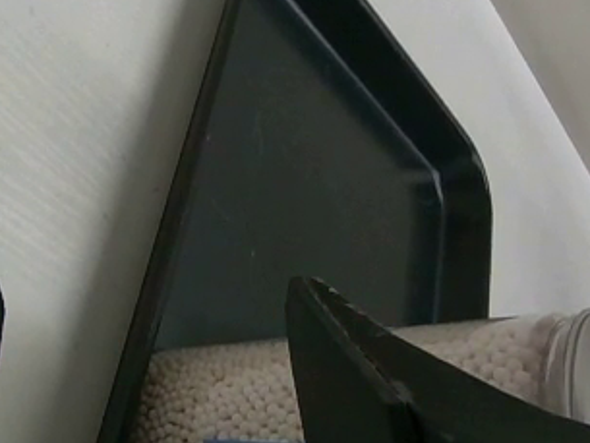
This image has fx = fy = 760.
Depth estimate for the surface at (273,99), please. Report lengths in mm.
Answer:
approximately 347 millimeters
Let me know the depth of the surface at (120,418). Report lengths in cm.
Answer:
approximately 21.6 centimeters
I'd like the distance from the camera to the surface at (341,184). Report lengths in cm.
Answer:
approximately 38.4 centimeters
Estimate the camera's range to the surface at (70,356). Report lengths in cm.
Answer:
approximately 22.8 centimeters
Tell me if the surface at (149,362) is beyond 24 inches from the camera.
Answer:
no
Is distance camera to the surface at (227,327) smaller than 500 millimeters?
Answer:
yes
